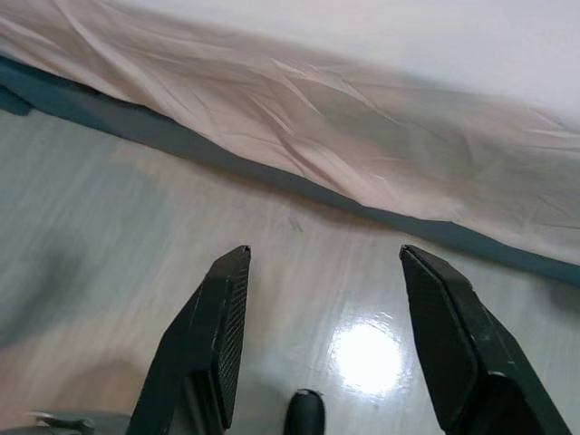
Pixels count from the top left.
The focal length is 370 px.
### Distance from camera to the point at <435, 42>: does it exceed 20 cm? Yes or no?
Yes.

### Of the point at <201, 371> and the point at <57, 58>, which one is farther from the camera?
The point at <57, 58>, by depth.

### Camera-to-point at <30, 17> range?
It's 41.3 cm away.

